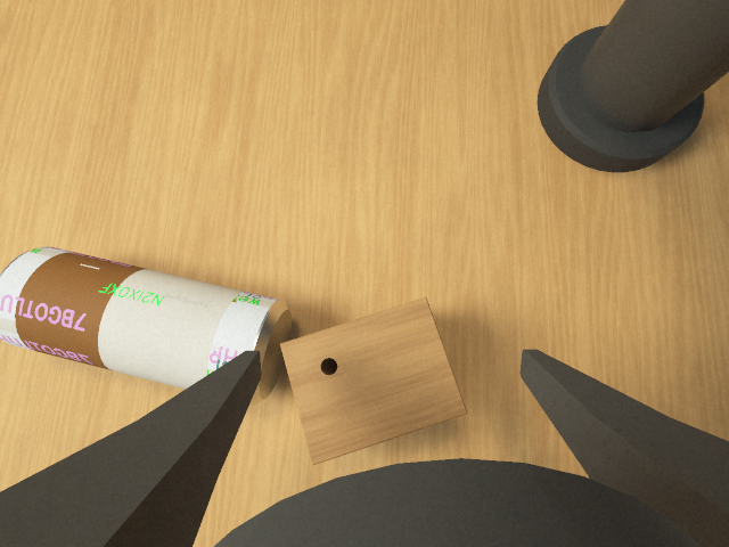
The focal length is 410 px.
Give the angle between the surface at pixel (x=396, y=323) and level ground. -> approx. 0°
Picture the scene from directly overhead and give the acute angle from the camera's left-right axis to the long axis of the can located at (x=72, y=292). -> approx. 13°
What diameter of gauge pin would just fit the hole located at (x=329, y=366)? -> approx. 0.7 cm
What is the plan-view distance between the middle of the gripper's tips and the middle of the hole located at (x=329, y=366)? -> approx. 2.5 cm
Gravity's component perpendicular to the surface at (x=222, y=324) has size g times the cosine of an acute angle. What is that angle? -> approx. 17°
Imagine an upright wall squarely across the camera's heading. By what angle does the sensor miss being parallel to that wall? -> approx. 78°
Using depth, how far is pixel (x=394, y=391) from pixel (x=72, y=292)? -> approx. 15.3 cm
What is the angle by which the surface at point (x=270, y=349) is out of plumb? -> approx. 1°
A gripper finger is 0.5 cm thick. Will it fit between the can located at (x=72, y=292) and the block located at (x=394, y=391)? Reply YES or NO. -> YES
